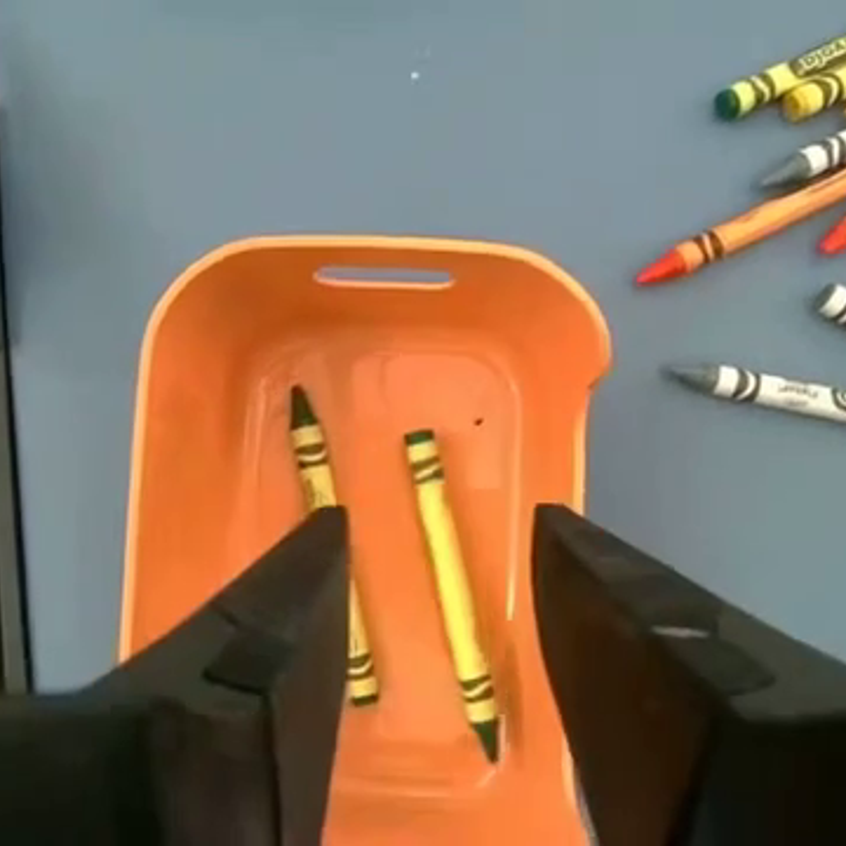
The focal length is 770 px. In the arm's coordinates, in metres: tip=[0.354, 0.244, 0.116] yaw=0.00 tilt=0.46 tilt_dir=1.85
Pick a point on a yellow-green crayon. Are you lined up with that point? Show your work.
Yellow-green crayon: pixel (454, 598)
Where the gripper would land: (465, 516)
Error right in the image ≈ -0.003 m
Error up in the image ≈ -0.022 m
Image right, in the arm's axes = (cos(yaw), sin(yaw)) = (cos(0.00), sin(0.00)) = (1.000, 0.000)
Image up, in the arm's axes = (-sin(yaw), cos(yaw)) = (0.000, 1.000)
Move = error right × image right + error up × image up = -0.003 × (1.000, 0.000) + (-0.022) × (0.000, 1.000) = (-0.003, -0.022) m
Goal = tip + move = (0.354, 0.244) + (-0.003, -0.022) = (0.351, 0.222) m
Length of the move = √((-0.003)² + (-0.022)²) = 0.022 m
Lined up (within 0.02 m)? 0.022 ≥ 0.02, so no
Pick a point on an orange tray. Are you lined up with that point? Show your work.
Orange tray: pixel (464, 356)
Where the gripper would land: (465, 516)
Error right in the image ≈ 0.000 m
Error up in the image ≈ 0.046 m
Image right, in the arm's axes = (cos(yaw), sin(yaw)) = (cos(0.00), sin(0.00)) = (1.000, 0.000)
Image up, in the arm's axes = (-sin(yaw), cos(yaw)) = (0.000, 1.000)
Move = error right × image right + error up × image up = 0.000 × (1.000, 0.000) + 0.046 × (0.000, 1.000) = (0.000, 0.046) m
Goal = tip + move = (0.354, 0.244) + (0.000, 0.046) = (0.354, 0.290) m
Length of the move = √(0.000² + 0.046²) = 0.046 m
Lined up (within 0.02 m)? 0.046 ≥ 0.02, so no
